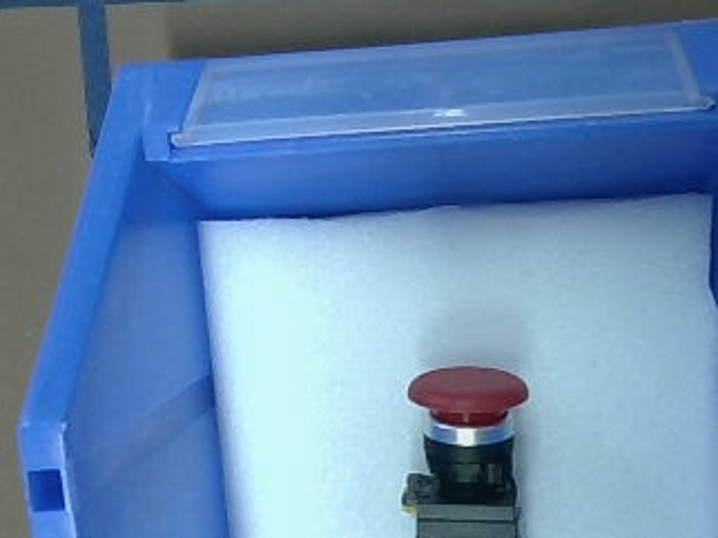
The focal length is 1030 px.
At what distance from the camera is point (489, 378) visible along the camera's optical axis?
1.070ft

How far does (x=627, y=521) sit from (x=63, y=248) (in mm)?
226

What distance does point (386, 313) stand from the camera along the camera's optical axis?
34.6 cm

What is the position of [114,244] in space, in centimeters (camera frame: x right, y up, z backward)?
(-6.6, 0.6, -29.2)

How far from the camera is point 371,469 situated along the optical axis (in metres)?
0.35

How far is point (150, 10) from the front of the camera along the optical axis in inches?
14.98

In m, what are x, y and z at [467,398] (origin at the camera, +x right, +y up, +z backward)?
(0.033, -0.039, -0.311)

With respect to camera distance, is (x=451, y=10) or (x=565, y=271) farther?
(x=451, y=10)

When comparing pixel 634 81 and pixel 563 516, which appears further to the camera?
pixel 563 516

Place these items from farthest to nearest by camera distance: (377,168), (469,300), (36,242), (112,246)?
1. (36,242)
2. (469,300)
3. (377,168)
4. (112,246)

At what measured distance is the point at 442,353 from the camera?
345mm

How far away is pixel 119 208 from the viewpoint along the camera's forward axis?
29.8cm

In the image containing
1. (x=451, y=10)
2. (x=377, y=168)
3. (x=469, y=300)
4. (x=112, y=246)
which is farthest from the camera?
(x=451, y=10)

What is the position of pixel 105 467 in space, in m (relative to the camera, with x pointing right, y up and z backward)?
(-0.066, -0.052, -0.276)

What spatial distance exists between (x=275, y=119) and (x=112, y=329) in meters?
0.08

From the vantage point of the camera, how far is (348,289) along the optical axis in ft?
1.14

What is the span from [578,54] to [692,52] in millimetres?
33

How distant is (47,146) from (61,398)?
15.8 centimetres

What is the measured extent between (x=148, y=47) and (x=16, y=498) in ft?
0.59

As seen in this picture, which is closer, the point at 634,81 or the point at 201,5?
the point at 634,81

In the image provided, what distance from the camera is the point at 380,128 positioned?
12.10 inches

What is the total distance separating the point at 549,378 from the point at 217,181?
0.12 meters

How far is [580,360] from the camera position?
337 mm
